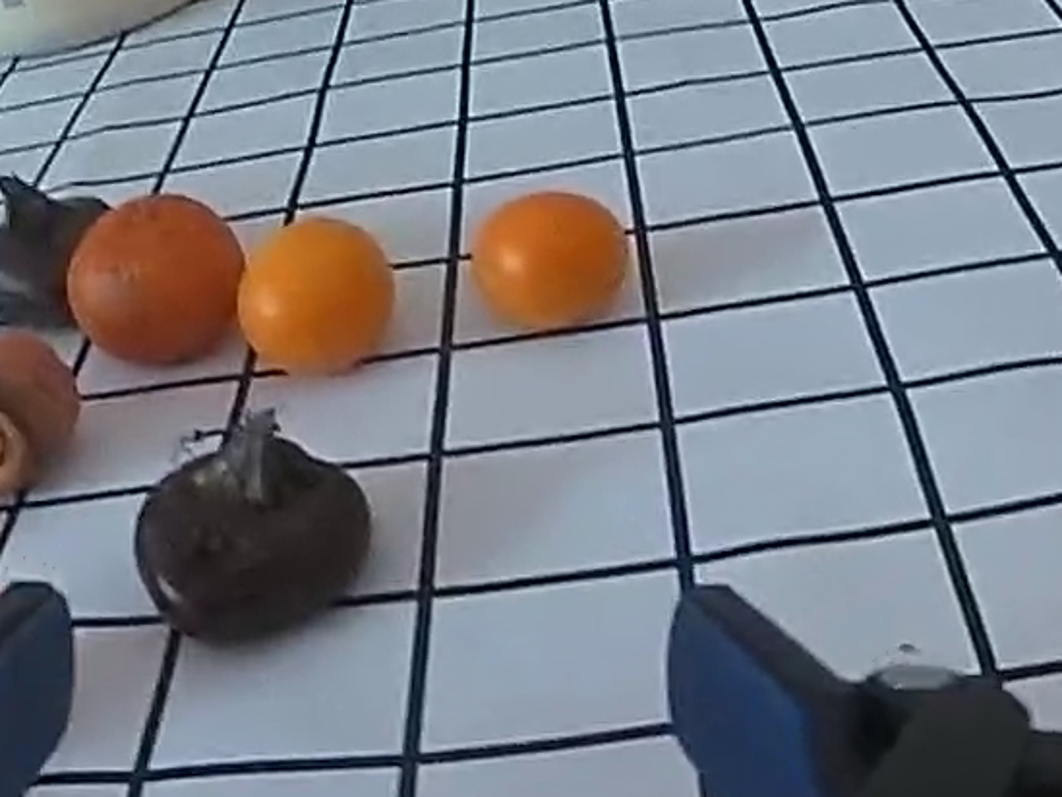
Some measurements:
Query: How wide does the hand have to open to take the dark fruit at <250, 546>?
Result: I'd put it at 39 millimeters.
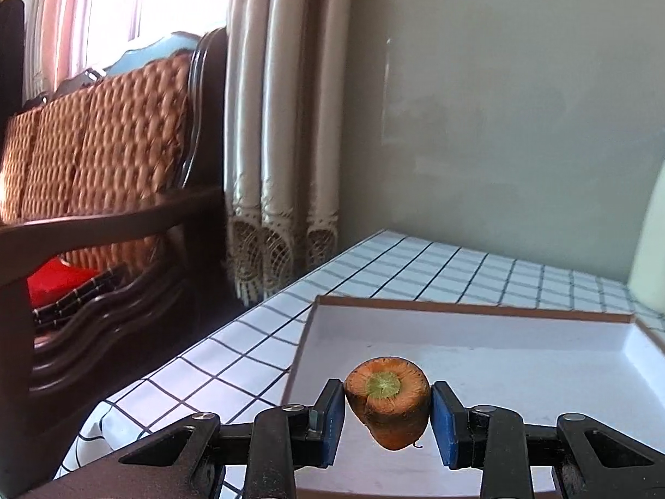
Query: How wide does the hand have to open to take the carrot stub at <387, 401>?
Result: I'd put it at 28 millimeters.
